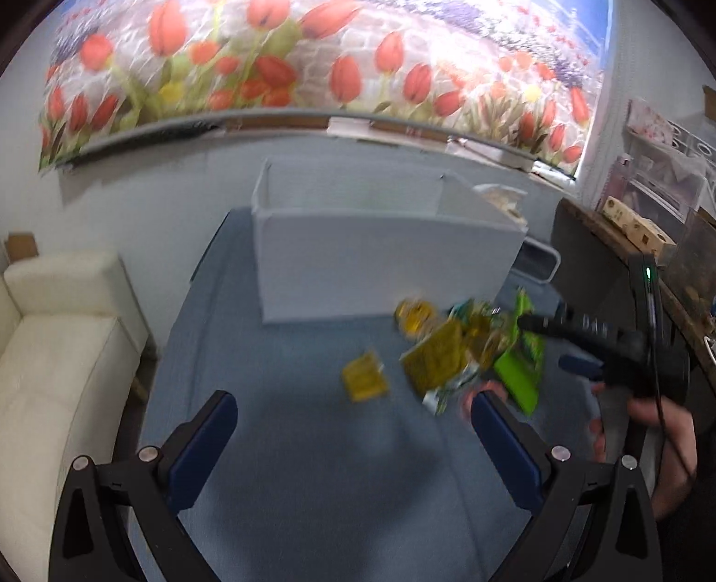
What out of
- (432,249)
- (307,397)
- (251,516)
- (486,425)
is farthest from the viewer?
(432,249)

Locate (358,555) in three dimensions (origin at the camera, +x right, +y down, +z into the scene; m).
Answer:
(0.001, 0.175, 0.128)

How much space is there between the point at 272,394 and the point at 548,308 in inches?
16.29

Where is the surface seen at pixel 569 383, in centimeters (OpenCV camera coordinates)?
(26.2, 10.8, 26.6)

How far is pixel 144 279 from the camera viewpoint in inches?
25.09

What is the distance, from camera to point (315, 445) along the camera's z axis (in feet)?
0.629

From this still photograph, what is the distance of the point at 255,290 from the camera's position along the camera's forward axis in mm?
319

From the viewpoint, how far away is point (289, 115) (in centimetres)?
45.3

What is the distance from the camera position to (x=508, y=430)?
0.077 m

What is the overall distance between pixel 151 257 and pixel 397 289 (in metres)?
0.666

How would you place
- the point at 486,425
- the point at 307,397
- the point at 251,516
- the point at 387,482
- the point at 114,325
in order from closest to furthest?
the point at 486,425 → the point at 251,516 → the point at 387,482 → the point at 307,397 → the point at 114,325

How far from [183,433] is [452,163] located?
671 millimetres

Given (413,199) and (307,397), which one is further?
(413,199)

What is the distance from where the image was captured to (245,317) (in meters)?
0.283

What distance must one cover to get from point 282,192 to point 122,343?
0.643 m

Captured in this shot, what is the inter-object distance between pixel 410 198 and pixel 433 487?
0.408 m

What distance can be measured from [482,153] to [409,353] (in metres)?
0.684

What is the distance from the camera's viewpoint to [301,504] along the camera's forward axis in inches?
6.04

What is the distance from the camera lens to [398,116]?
1.654 ft

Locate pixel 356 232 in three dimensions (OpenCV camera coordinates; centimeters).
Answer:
(-0.1, -5.0, 23.9)

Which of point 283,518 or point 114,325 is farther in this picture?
point 114,325

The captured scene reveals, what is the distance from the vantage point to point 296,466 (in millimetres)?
176

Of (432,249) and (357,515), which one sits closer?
(357,515)
